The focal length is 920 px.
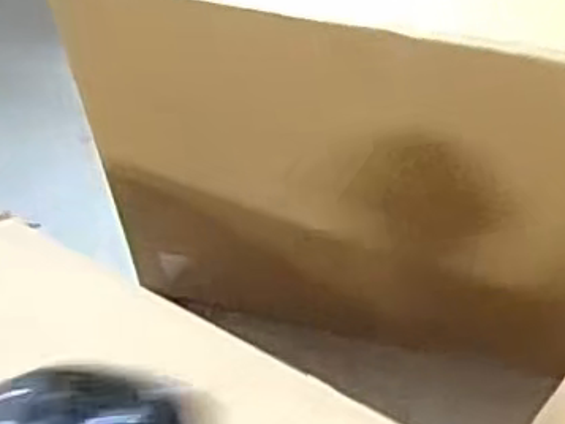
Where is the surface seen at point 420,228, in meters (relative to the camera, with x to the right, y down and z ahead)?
(0.121, 0.015, 0.800)

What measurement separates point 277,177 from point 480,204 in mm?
176

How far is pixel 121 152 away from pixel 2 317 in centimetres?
26.8

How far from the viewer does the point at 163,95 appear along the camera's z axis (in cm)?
76.8

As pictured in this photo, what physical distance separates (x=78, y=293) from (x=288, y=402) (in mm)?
160

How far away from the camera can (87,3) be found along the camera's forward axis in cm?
71.8

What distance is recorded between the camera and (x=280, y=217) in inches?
32.60

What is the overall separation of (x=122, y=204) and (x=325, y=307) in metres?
0.238

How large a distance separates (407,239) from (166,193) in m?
0.224

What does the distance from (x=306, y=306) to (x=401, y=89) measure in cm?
31.6

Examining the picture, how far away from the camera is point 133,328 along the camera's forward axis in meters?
0.614

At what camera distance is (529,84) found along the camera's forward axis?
2.289ft

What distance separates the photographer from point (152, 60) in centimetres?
74.9

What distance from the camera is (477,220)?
0.779 meters

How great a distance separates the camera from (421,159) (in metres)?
0.774

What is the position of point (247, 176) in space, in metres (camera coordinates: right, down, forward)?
(-0.027, -0.031, 0.805)

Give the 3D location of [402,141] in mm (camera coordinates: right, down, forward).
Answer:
(102, -60, 771)

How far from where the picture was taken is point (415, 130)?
2.498 feet
